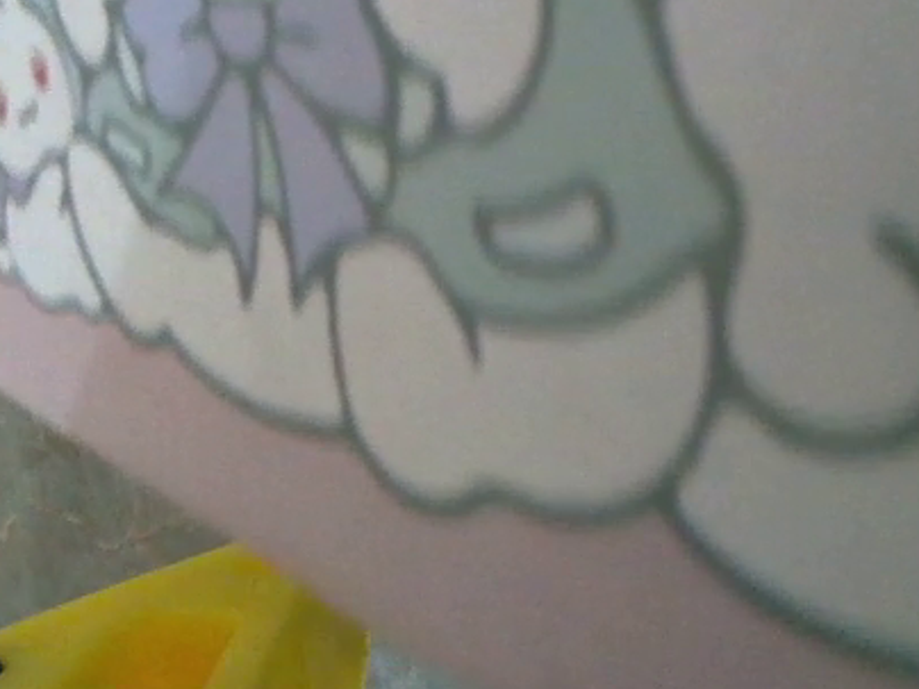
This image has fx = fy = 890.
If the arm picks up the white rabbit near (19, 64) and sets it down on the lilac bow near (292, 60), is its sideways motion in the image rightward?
yes
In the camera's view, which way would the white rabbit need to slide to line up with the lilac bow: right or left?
right
